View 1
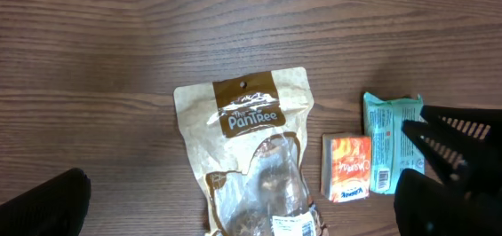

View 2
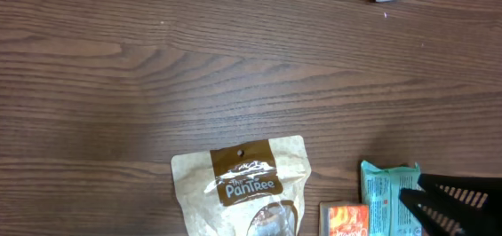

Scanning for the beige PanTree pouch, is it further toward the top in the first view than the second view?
yes
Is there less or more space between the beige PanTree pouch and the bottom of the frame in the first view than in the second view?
more
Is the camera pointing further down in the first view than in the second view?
yes
